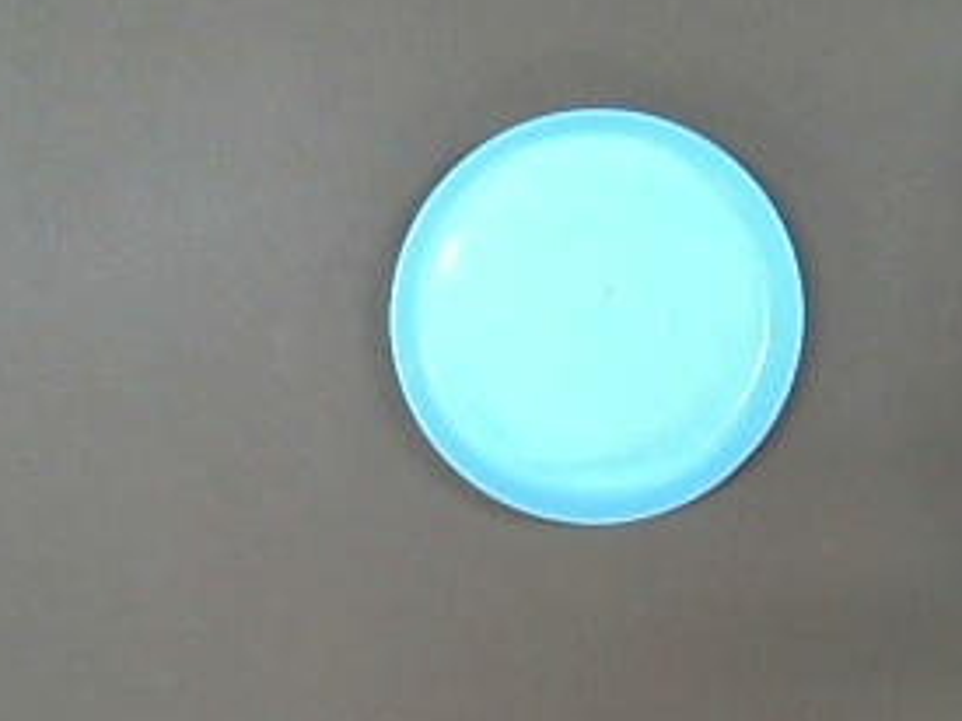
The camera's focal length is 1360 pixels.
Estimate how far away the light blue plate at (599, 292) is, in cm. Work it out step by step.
True size ≈ 18.5 cm
Edge pixels: (451, 462), (743, 169)
Size in pixels = √((743 − 451)² + (462 − 169)²) = 414 px
Depth = focal length × true size / size in pixels = 1360 × 18.5 / 414 = 60.8 cm
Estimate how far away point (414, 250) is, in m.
0.612
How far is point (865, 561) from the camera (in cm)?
64.0
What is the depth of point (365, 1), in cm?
61.3
